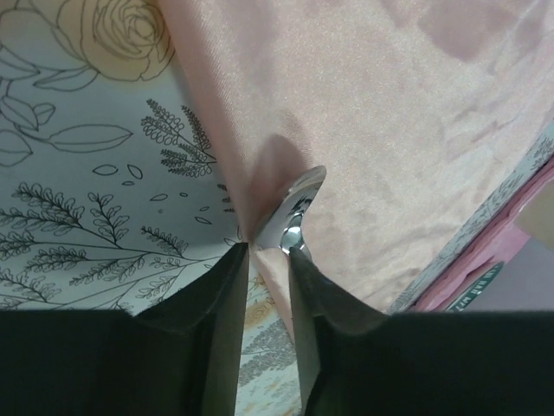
Question: Under 16 centimetres from my fingertips to the pink cloth at [420, 99]? Return a boolean.
Answer: True

